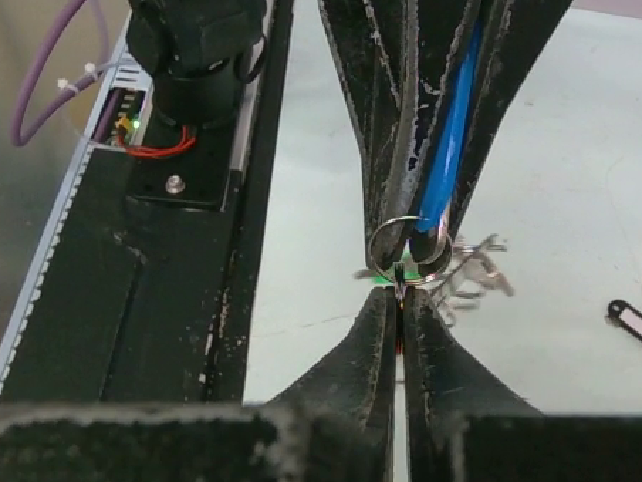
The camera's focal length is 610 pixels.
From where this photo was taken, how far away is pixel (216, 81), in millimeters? 479 millimeters
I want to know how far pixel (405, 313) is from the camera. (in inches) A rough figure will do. 5 inches
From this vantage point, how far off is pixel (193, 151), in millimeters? 506 millimeters
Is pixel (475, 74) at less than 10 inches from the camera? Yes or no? yes
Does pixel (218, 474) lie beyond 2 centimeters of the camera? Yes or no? yes
